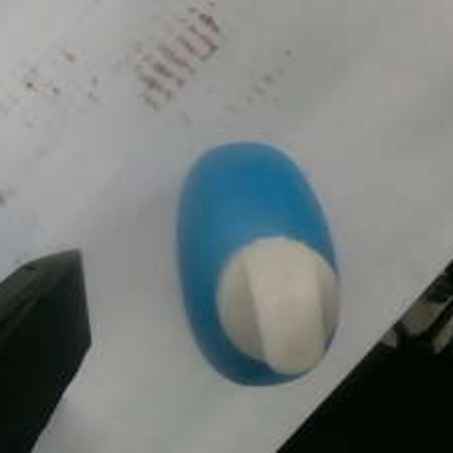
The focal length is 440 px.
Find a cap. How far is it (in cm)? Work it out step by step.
Location: (280, 304)
Endpoints: (221, 273), (331, 328)
Size in the image = √((331 - 221)² + (328 - 273)²) = 123 px
Actual size ≈ 3.2 cm
Depth = focal length · actual size / size in the image = 440 · 3.2 / 123 = 11.4 cm
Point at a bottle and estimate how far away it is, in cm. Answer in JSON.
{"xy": [257, 255], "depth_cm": 11.4}
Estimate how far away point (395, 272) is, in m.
0.317
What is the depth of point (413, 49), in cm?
30.6
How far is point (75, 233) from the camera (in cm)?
29.4
